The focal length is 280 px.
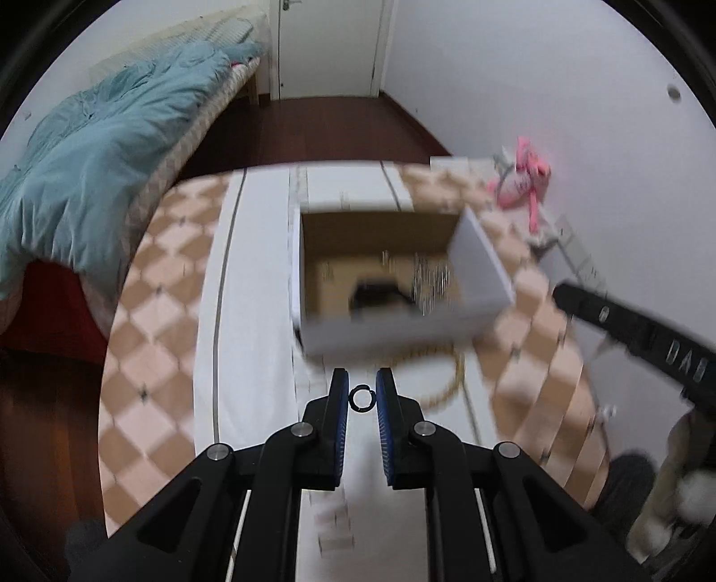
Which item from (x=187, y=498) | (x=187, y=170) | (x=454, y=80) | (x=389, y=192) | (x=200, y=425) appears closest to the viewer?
(x=187, y=498)

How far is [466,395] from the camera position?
233mm

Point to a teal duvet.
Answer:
[89,179]

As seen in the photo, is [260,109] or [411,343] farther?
[260,109]

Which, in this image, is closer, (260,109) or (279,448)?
(279,448)

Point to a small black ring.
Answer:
(361, 398)

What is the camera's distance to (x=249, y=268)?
284mm

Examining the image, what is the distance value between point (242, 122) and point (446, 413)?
6.789ft

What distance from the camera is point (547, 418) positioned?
22.2 centimetres

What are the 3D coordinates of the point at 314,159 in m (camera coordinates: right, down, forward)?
(-0.226, -0.729, 1.235)

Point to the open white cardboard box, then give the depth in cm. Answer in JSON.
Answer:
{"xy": [394, 333], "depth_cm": 21.8}

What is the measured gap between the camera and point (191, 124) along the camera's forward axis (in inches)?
20.45

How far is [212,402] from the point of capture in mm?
206

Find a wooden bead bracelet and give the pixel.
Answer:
(454, 383)

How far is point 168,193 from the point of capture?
349 millimetres

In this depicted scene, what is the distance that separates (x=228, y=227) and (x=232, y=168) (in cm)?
112.8

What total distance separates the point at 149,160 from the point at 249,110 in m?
1.869

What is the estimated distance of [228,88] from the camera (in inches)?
31.43

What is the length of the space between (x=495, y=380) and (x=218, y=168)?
4.827ft

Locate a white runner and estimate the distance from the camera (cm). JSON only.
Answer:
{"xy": [250, 358], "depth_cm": 23.3}

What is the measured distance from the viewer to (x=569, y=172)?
23.54 inches

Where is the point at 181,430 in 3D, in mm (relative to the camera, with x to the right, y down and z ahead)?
(-157, 112, 186)
